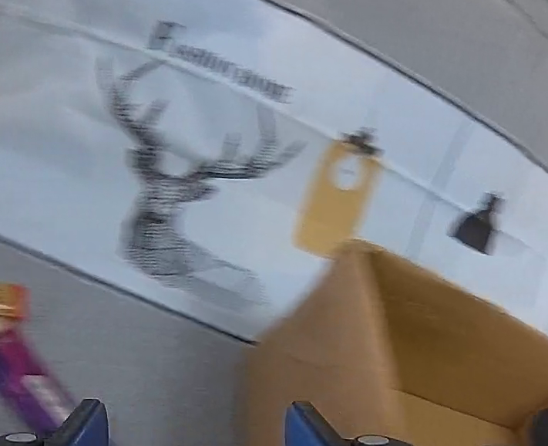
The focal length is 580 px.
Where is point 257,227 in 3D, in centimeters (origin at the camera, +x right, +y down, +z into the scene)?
(-1.5, 0.4, 51.9)

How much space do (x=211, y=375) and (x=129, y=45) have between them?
283 mm

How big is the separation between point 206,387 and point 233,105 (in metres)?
0.25

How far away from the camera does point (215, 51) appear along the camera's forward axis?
1.596 feet

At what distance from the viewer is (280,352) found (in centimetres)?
35.5

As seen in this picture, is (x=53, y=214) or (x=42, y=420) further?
(x=53, y=214)

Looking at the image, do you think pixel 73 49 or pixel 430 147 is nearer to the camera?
pixel 73 49

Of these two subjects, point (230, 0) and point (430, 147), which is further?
point (430, 147)

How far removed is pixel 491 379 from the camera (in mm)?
431

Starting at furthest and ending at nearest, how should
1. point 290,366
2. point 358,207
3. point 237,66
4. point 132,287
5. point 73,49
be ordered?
point 358,207 → point 237,66 → point 73,49 → point 132,287 → point 290,366

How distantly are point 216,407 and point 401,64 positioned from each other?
14.29 inches

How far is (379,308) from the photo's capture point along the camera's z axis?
377 millimetres

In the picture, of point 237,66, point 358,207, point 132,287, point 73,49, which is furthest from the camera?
point 358,207

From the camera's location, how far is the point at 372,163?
555 millimetres

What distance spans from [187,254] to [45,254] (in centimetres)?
12.4

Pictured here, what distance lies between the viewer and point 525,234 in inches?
24.44

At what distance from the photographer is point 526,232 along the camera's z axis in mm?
621

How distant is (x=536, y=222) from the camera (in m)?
0.62

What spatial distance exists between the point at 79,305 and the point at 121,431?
0.09 metres

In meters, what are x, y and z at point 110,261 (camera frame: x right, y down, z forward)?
(-0.119, 0.028, 0.407)

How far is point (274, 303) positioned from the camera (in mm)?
478

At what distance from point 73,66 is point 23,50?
0.05m

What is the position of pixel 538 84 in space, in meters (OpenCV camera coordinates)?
(0.298, -0.157, 0.580)
